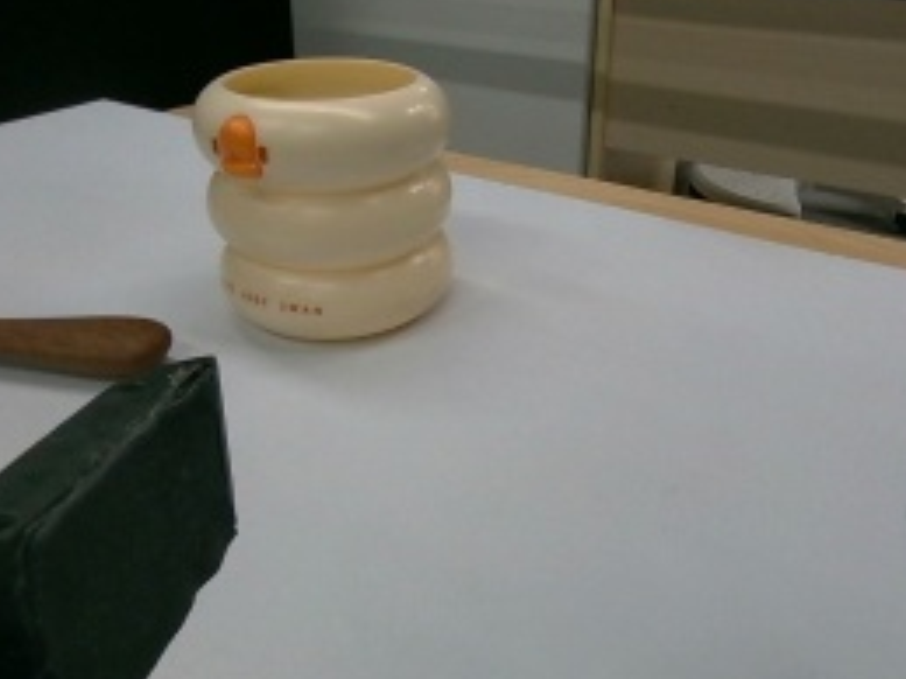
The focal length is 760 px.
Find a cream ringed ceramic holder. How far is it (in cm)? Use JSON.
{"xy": [320, 131], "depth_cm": 27.2}
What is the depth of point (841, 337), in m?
0.33
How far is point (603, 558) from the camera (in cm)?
22.0
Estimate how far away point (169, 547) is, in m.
0.07
